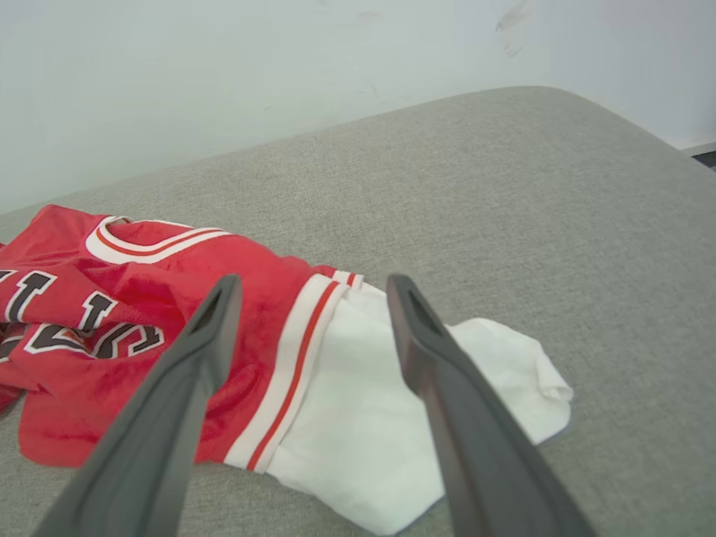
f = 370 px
Query: Depth estimate for the pale wall at <206, 88>, please. I need it in centimeters. A rough figure will do. Number only.
Result: 50
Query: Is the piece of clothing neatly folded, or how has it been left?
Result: Unfolded and crumpled
Query: what is distance between the pale wall at <206, 88> and the point at <594, 195>
I need it in centimeters. A rough figure will do. Number only.
Result: 49
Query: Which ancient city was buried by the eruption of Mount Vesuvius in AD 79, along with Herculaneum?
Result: Pompeii
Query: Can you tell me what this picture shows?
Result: A red and white garment with lettering lies on a grey fabric-like surface in front of a pale wall, with two dark gripper fingers in the foreground.
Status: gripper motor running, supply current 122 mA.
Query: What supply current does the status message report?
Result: The reported supply current is 122 mA.
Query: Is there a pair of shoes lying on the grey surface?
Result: No, there are no shoes on the grey surface.
